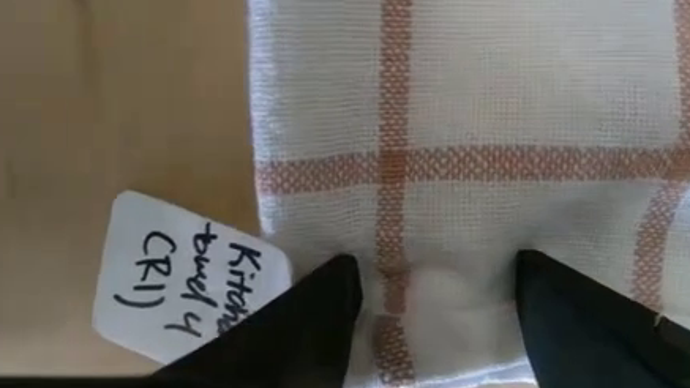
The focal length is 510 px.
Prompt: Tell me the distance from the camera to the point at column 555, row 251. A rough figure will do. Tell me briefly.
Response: 0.10m from the camera.

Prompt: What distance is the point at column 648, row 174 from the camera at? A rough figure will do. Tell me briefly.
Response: 0.10m.

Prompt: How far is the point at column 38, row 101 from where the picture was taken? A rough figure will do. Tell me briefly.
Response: About 0.11m.

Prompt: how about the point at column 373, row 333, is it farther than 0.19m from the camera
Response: no

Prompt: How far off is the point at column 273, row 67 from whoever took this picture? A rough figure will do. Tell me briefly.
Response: Close to 0.10m.

